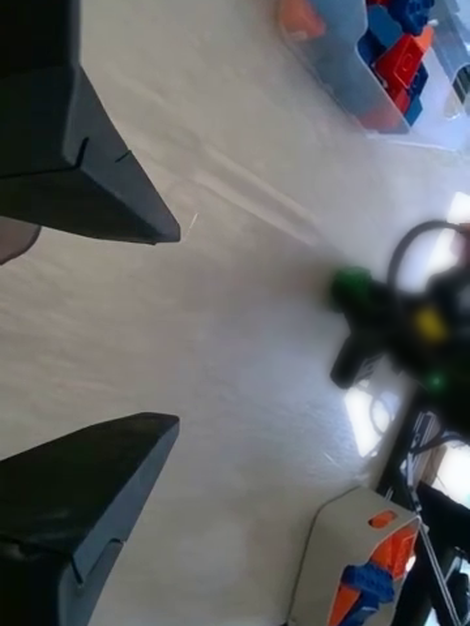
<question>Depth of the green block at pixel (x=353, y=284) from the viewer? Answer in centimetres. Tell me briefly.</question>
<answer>I'd estimate 43.4 cm.</answer>
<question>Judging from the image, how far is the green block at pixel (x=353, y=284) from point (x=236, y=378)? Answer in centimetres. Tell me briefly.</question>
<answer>About 15.4 cm apart.</answer>
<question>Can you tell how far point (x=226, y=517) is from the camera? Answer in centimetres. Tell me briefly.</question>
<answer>I'd estimate 44.6 cm.</answer>
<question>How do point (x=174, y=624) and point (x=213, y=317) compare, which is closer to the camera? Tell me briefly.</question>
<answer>Point (x=213, y=317) sits closer.</answer>
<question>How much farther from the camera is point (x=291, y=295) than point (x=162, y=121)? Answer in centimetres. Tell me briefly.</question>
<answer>13.9 cm more distance.</answer>
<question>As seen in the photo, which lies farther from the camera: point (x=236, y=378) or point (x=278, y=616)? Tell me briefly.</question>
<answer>Point (x=278, y=616), I'd say.</answer>
